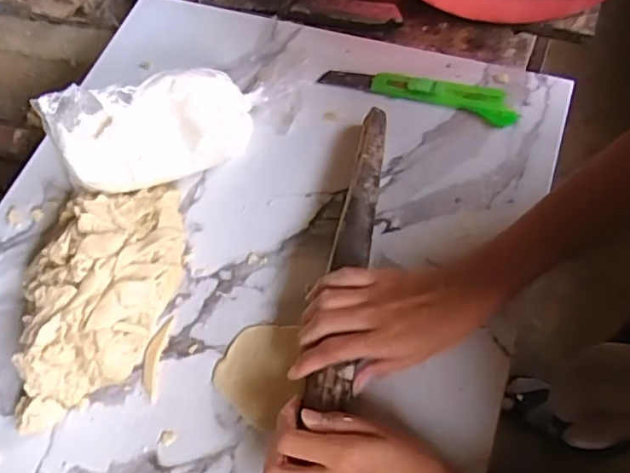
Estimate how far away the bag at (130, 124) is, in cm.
51.5
